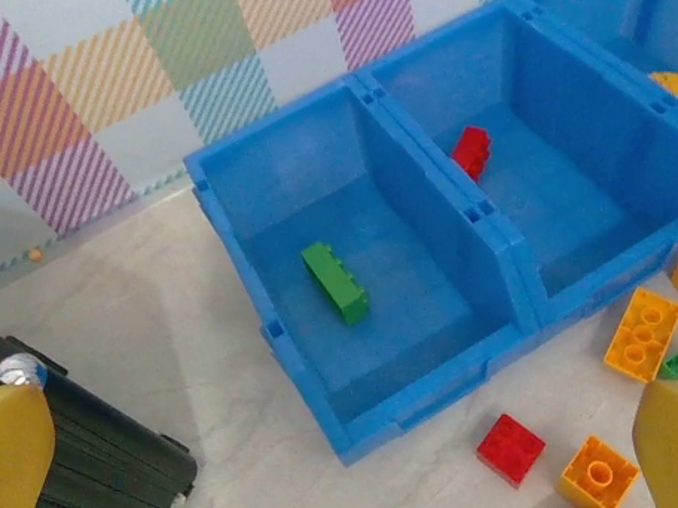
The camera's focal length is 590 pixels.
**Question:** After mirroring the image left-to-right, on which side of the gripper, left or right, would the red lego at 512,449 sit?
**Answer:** left

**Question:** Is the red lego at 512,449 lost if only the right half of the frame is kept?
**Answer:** no

